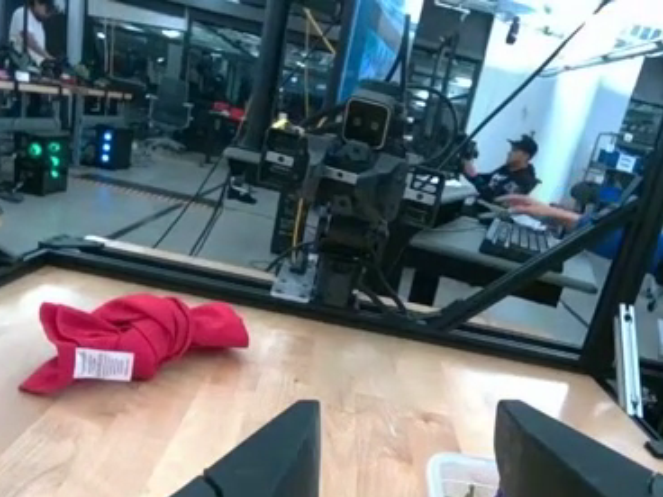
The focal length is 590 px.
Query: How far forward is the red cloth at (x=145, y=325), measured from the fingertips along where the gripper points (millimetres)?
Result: around 383 mm
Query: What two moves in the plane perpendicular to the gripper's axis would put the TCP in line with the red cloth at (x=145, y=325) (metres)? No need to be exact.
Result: 0.20 m left, then 0.11 m down
